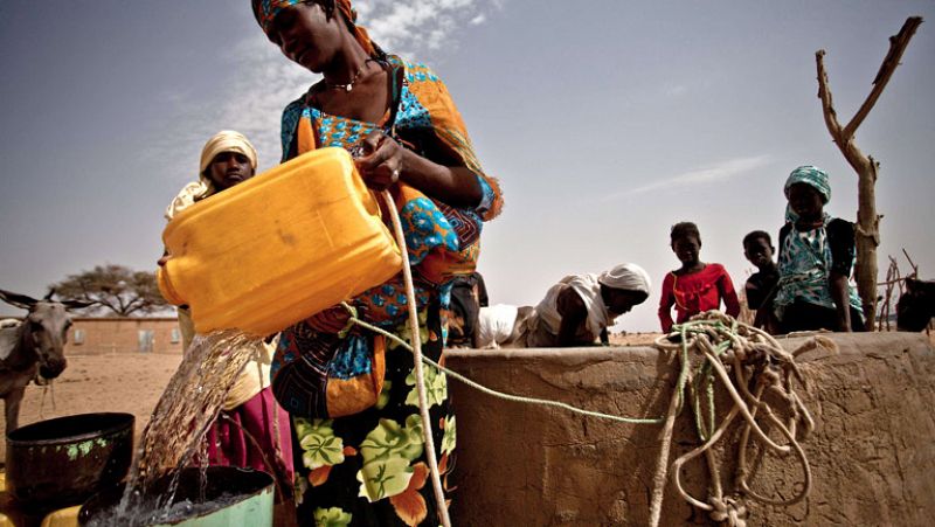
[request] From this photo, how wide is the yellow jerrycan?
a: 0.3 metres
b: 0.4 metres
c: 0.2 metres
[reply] a
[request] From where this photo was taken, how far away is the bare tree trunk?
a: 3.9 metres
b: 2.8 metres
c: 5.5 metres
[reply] b
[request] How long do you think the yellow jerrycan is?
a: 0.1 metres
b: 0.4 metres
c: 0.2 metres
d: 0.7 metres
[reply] b
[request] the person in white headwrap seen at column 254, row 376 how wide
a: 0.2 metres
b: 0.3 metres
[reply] b
